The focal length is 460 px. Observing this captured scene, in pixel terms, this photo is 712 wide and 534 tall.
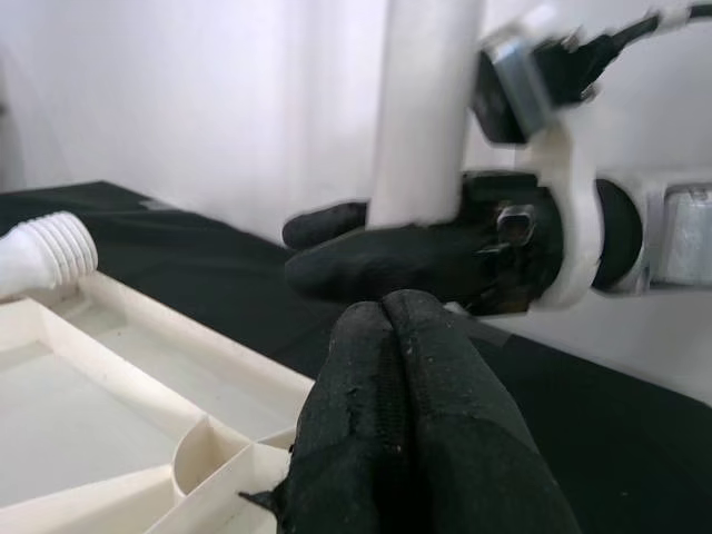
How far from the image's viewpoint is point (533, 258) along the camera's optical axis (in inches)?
7.19

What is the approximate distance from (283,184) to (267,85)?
115mm

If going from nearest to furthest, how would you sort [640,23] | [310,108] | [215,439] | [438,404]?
1. [438,404]
2. [640,23]
3. [215,439]
4. [310,108]

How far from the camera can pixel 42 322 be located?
0.302 m

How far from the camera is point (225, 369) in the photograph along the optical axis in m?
0.297

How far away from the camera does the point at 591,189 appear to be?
0.596ft

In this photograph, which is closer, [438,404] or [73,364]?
[438,404]

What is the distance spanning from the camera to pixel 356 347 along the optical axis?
0.076m

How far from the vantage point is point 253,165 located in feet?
1.903

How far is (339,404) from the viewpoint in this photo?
2.52 inches

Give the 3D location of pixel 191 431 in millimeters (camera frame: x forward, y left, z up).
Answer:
(209, 77, -74)

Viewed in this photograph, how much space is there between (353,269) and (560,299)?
0.297 feet

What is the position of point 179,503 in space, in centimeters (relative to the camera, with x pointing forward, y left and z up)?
(16.6, 6.6, -8.6)

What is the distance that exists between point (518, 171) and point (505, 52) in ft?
0.161

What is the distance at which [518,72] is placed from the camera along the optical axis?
16.4 cm

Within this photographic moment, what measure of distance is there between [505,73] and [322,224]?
0.356 ft

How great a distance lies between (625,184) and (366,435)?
186 millimetres

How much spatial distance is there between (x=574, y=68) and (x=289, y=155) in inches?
16.28

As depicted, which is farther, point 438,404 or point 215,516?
point 215,516

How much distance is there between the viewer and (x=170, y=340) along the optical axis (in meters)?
0.323

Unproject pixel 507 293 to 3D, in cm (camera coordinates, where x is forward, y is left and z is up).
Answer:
(18.9, -6.2, -1.0)

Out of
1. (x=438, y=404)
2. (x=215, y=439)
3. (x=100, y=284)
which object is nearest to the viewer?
(x=438, y=404)

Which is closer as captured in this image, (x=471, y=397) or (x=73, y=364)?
(x=471, y=397)
